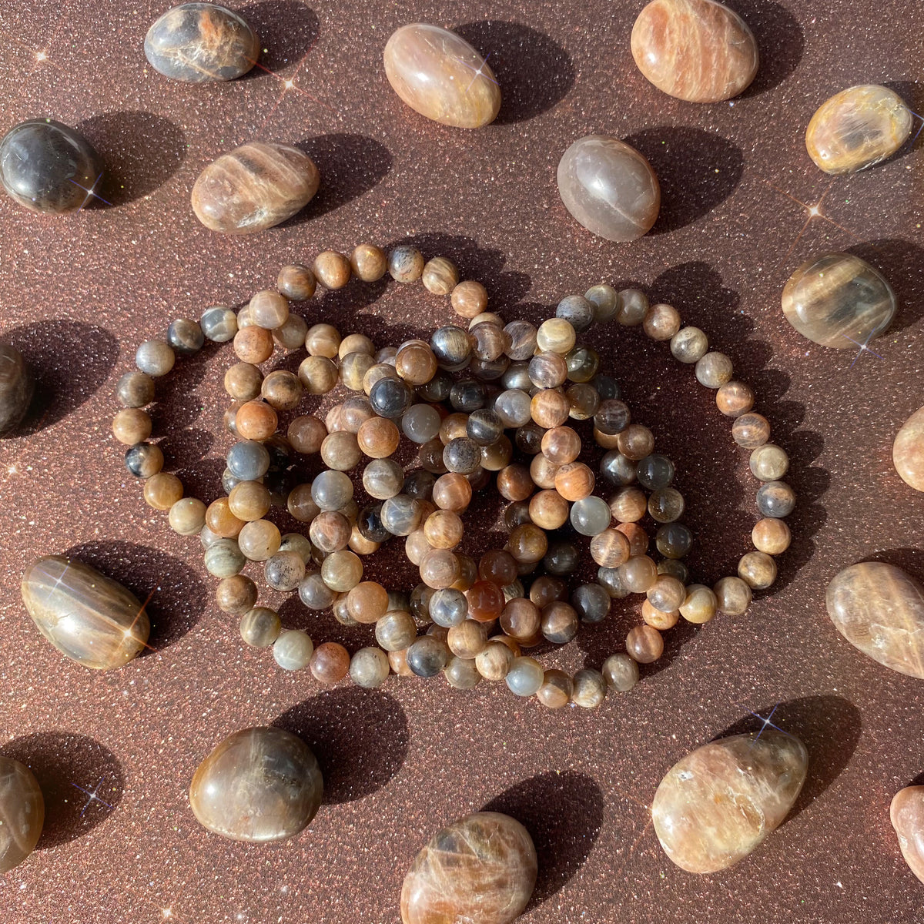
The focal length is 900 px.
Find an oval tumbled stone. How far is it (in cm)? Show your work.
Pixel: (727, 798)
Edge pixels: (664, 848), (799, 741)
Size in pixels = sqrt((799 - 664)^2 + (848 - 741)^2) = 172 px
Physical size ≈ 3.8 cm
Distance = focal length * physical size / size in pixels = 900 * 3.8 / 172 = 19.9 cm
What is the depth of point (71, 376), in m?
0.223
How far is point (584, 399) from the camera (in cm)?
20.5
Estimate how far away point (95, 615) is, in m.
0.207
